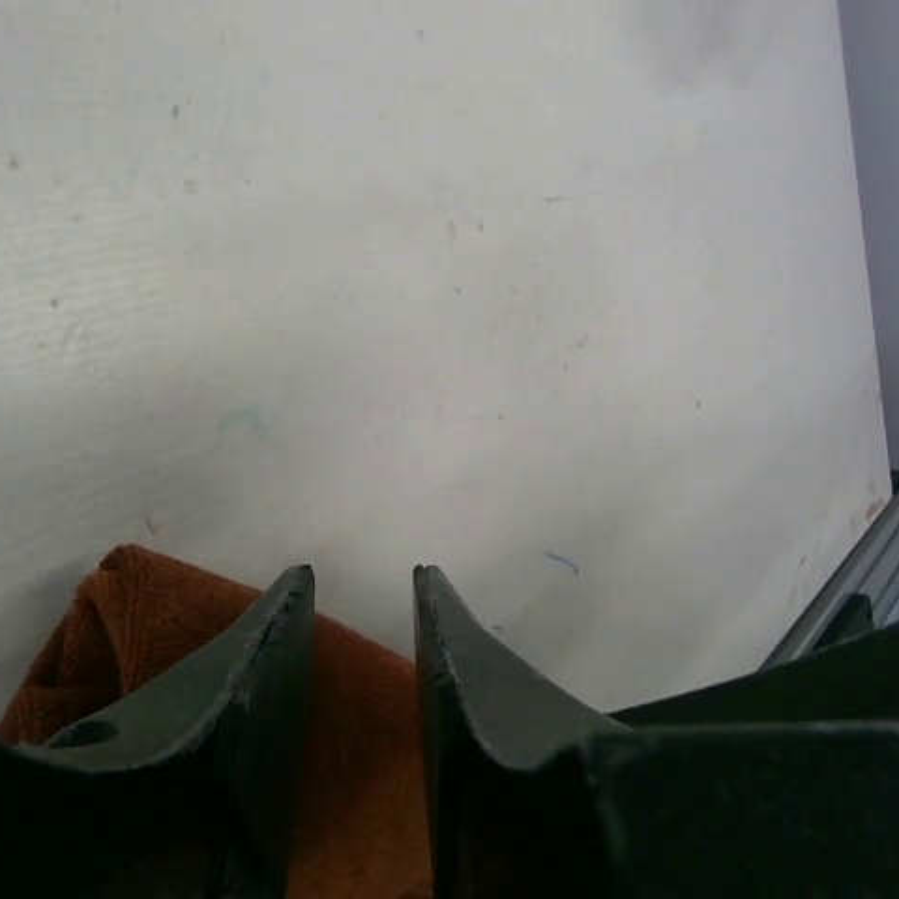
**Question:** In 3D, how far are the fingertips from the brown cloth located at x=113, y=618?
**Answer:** 1.9 in

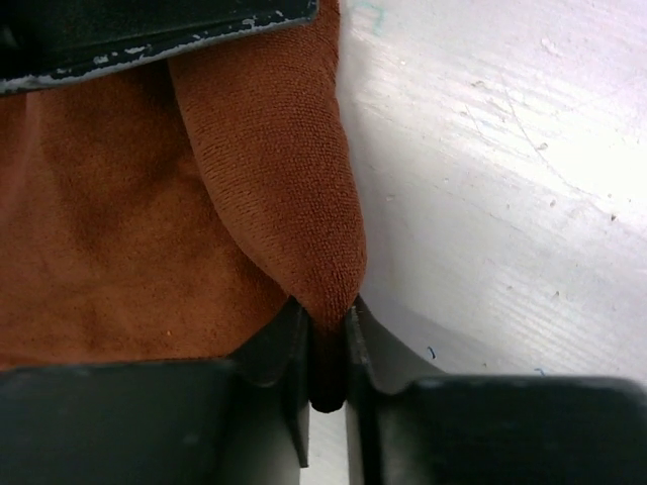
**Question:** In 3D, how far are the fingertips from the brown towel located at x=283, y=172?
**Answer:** 2.0 in

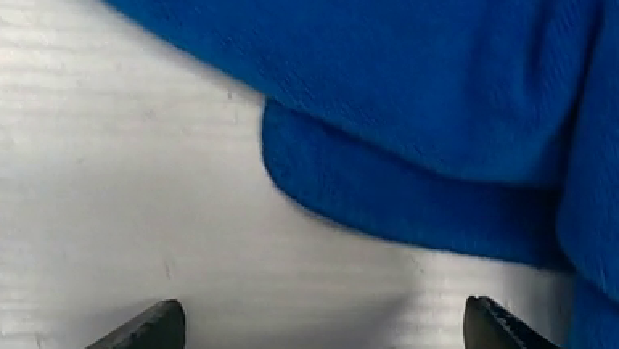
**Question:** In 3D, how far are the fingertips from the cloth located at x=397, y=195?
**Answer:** 1.4 in

